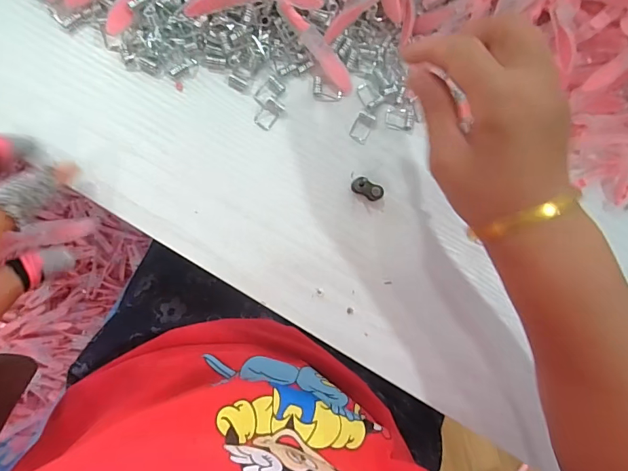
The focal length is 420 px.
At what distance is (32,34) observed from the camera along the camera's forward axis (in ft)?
0.976

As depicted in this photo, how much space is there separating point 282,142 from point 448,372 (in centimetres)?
21.5

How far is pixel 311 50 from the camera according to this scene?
313 mm

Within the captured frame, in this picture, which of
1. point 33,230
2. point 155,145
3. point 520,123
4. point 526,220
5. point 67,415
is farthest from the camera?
point 67,415

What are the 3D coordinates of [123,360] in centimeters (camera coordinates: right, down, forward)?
(-18.2, 11.9, 40.1)

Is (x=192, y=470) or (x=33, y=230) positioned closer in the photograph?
(x=192, y=470)

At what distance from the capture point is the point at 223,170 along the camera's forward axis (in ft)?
1.007

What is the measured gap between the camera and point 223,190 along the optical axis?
0.306 meters

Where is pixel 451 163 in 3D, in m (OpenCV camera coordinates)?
(0.073, -0.039, 0.224)

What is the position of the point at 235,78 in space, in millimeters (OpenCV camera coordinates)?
(-58, -117, 312)

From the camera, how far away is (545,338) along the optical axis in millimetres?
236

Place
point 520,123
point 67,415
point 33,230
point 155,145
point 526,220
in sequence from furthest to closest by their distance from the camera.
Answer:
point 67,415, point 155,145, point 33,230, point 526,220, point 520,123

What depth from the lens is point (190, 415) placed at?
26.8 centimetres

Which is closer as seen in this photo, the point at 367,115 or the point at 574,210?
the point at 574,210

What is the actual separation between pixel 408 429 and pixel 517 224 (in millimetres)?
314

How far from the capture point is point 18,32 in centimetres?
29.7

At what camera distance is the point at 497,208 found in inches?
8.69

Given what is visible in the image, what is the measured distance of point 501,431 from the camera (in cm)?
32.2

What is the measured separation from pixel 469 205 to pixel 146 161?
8.59 inches

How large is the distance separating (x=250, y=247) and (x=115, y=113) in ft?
0.442

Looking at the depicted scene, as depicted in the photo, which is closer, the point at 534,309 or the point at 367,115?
the point at 534,309

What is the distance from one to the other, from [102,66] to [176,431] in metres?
0.253

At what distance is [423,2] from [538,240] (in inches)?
7.98
